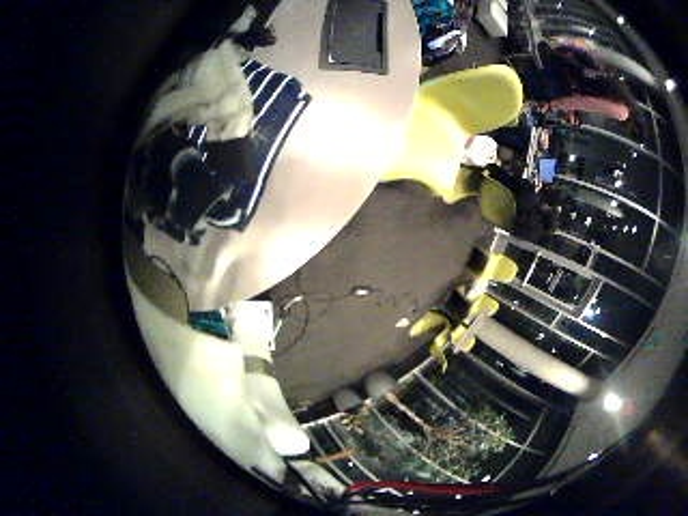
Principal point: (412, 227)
Prompt: Compute the depth of the point at (373,282) in camera coordinates. [m] Digits only.
Response: 1.44

Prompt: Give me the direct distance from the point at (471,233) to the point at (362,355). [m] Digits only.
Response: 2.39

Prompt: For my depth test, please say which of the point at (454,102) and the point at (370,366) is the farther object.
Response: point at (370,366)

Prompt: The point at (362,355) and the point at (471,233): which is further from the camera?
Response: point at (471,233)

Prompt: How distant is the point at (452,310) from the point at (336,325)? [m] Digits only.
Response: 2.19

Prompt: Is the separation between the point at (336,325) and the camera under 2.6 metres? Reply YES or NO.
Response: YES

Prompt: Depth estimate for the point at (452,310), please. [m] Digits only.
Response: 2.79

